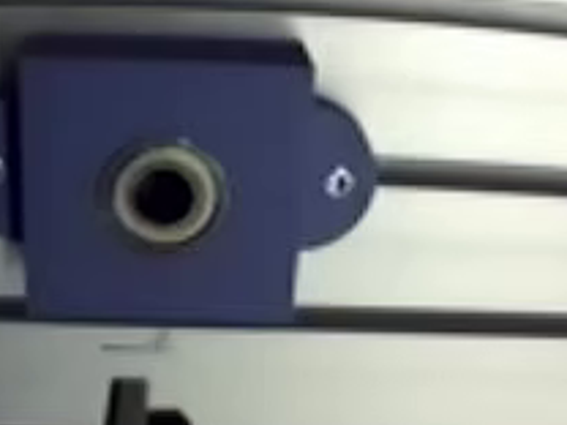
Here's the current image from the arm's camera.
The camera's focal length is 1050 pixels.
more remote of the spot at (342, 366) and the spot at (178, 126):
the spot at (342, 366)
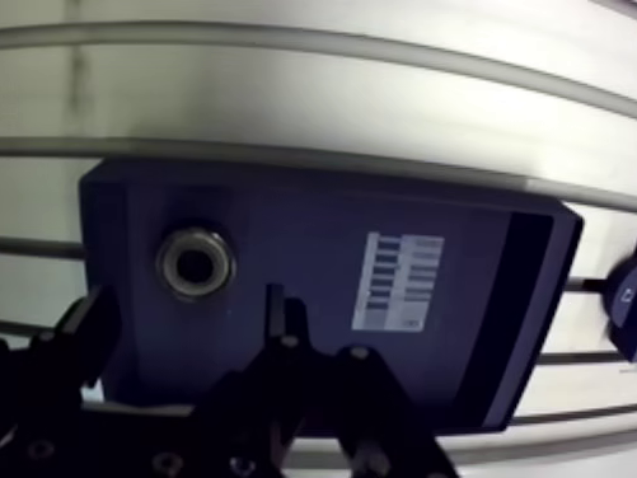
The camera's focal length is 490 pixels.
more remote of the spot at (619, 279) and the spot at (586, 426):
the spot at (586, 426)
